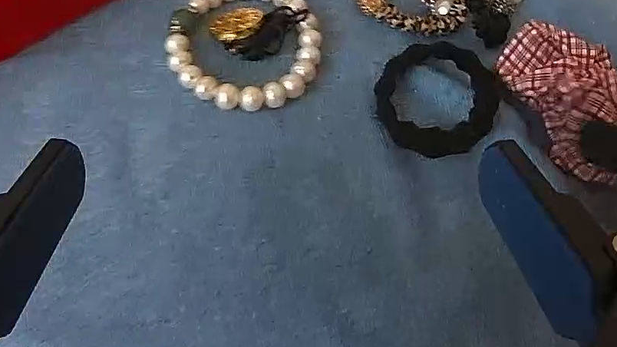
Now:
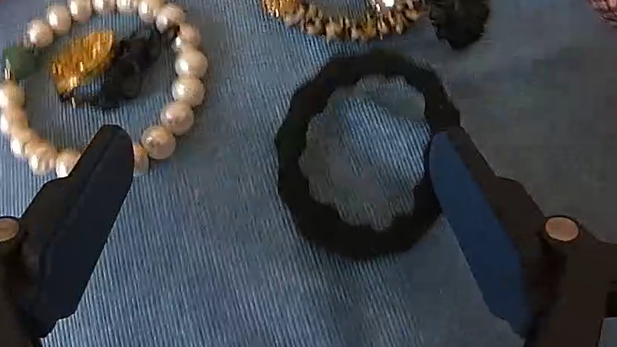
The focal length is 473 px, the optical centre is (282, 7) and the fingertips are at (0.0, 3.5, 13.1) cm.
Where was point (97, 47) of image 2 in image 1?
[250, 16]
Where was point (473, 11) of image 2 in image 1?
[499, 24]
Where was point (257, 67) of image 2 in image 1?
[357, 44]
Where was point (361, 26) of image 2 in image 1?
[428, 22]
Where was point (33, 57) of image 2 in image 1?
[195, 19]
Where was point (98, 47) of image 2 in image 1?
[251, 16]
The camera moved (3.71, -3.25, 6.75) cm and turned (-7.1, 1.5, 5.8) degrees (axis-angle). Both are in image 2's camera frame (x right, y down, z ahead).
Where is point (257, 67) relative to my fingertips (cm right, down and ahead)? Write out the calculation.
Same point in image 1: (357, 44)
Lens distortion: small
Corrected for the turn = (357, 44) rotated by (7.1, -1.5, -5.8) degrees = (345, -22)
Shift in y = -22 - 67 = -89 px
Pixels from centre = -22 - 7 = -29 px
Depth = (focal length × move down - pixels from centre × move ahead) / shift = (473 × (-3.25) - (-29) × 6.75) / (-89) = (-1537.25 - (-195.75)) / (-89) = -1341.5 / (-89) = 15.1 cm
Right of the camera = (x - centre x) × depth / focal length = (257 - 282) × 15.1 / 473 = -0.8 cm
Down from the camera = (y - centre y) × depth / focal length = (67 - 7) × 15.1 / 473 = 1.9 cm
Offset = (right, down, depth) - fingertips = (-0.8, 1.9, 15.1) - (0.0, 3.5, 13.1) = (-0.8, -1.6, 2.0) cm
Between the fingers? no
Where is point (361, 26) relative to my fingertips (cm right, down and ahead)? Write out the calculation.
Same point in image 1: (428, 22)
Lens distortion: small
Corrected for the turn = (428, 22) rotated by (7.1, -1.5, -5.8) degrees = (413, -51)
Shift in y = -51 - 26 = -77 px
Pixels from centre = -51 - 7 = -58 px
Depth = (focal length × move down - pixels from centre × move ahead) / shift = (473 × (-3.25) - (-58) × 6.75) / (-77) = (-1537.25 - (-391.5)) / (-77) = -1145.75 / (-77) = 14.9 cm
Right of the camera = (x - centre x) × depth / focal length = (361 - 282) × 14.9 / 473 = 2.5 cm
Down from the camera = (y - centre y) × depth / focal length = (26 - 7) × 14.9 / 473 = 0.6 cm
Offset = (right, down, depth) - fingertips = (2.5, 0.6, 14.9) - (0.0, 3.5, 13.1) = (2.5, -2.9, 1.8) cm
Between the fingers? no
